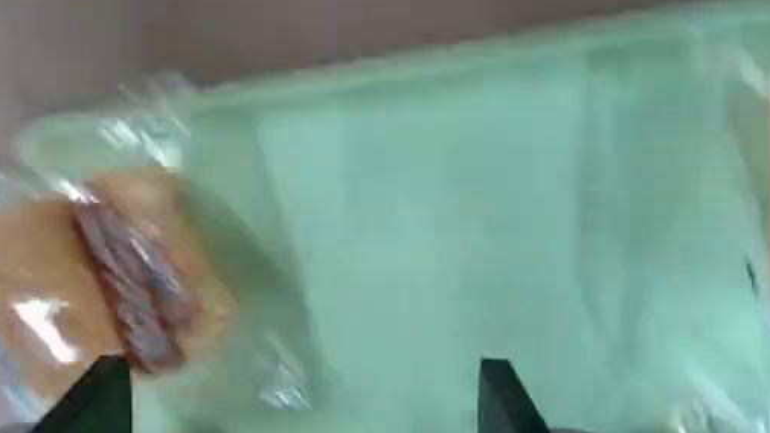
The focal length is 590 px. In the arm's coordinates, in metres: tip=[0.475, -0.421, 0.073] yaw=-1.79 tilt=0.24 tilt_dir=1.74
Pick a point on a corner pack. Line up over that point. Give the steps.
Corner pack: pixel (78, 281)
Spot straight below the gripper: (363, 266)
Offset right in the picture ~ -0.092 m
Offset up in the picture ~ 0.003 m
Picture right, in the arm's axes = (cos(yaw), sin(yaw)) = (cos(-1.79), sin(-1.79)) = (-0.217, -0.976)
Picture up, in the arm's axes = (-sin(yaw), cos(yaw)) = (0.976, -0.217)
Move = offset right * picture right + offset up * picture up = -0.092 * (-0.217, -0.976) + 0.003 * (0.976, -0.217) = (0.023, 0.089) m
Goal = tip + move = (0.475, -0.421) + (0.023, 0.089) = (0.498, -0.332) m
Distance to move = sqrt(0.023**2 + 0.089**2) = 0.092 m
Lined up already (within 0.02 m)? 0.092 >= 0.02, so no
